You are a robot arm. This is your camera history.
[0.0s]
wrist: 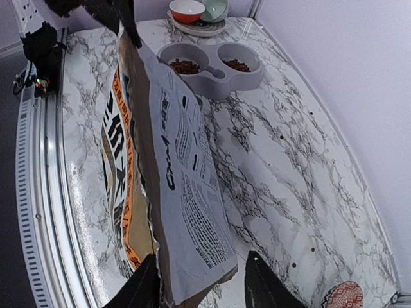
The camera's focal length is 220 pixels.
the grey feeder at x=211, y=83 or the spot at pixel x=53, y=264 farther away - the grey feeder at x=211, y=83
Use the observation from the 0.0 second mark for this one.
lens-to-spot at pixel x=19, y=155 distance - 38.0 cm
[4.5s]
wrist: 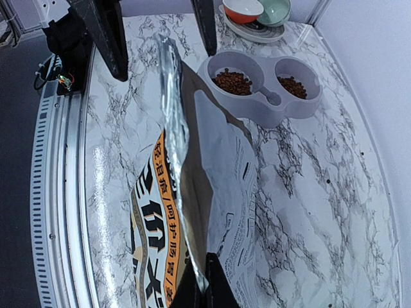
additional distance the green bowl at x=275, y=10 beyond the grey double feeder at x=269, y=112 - 11.9 cm
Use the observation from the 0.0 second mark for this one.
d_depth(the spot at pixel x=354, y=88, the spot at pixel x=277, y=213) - 7.9 cm
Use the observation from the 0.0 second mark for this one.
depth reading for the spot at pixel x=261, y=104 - 55.8 cm
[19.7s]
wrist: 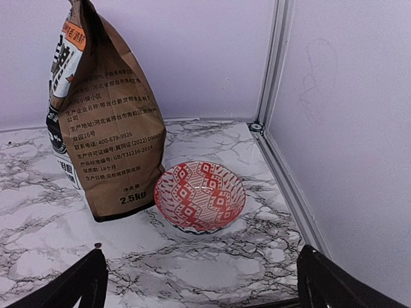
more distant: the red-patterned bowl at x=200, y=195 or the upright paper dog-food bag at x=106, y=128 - the red-patterned bowl
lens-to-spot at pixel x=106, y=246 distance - 26.4 cm
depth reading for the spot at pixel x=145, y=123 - 25.6 cm
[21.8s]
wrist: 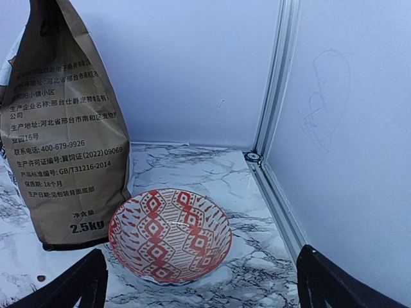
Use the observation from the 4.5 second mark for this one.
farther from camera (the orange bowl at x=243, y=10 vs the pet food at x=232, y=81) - the orange bowl
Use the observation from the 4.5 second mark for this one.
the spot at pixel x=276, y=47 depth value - 55.5 cm
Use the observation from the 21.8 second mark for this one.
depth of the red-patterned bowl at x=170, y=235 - 24.6 cm
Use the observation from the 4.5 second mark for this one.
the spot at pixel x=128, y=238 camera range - 34.4 cm
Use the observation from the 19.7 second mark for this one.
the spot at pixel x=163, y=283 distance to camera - 23.1 cm
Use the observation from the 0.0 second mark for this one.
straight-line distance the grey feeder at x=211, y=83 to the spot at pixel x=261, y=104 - 14.9 cm
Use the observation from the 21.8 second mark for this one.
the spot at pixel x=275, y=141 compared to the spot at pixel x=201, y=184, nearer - the spot at pixel x=201, y=184
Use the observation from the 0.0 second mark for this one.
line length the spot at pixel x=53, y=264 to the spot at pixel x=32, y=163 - 21.2 cm
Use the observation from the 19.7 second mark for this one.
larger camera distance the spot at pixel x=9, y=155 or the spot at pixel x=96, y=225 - the spot at pixel x=9, y=155
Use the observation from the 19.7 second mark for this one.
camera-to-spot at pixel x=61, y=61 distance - 18.8 cm
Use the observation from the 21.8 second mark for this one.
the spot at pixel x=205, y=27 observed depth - 39.1 cm
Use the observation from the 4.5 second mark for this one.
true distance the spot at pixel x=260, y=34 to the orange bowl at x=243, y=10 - 9.1 cm
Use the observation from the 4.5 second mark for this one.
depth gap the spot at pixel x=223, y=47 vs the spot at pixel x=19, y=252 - 22.6 cm
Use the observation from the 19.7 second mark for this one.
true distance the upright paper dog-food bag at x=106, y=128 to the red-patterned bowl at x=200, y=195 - 17.2 cm
